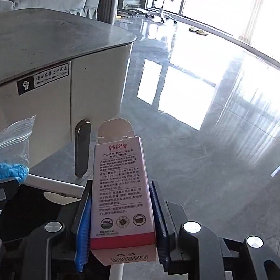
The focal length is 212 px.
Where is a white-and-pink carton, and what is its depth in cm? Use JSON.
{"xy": [122, 203], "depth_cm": 9.6}
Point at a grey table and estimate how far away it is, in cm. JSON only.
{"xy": [41, 38], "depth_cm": 42.6}
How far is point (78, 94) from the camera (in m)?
0.444
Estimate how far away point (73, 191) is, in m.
0.306
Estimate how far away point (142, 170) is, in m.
0.108
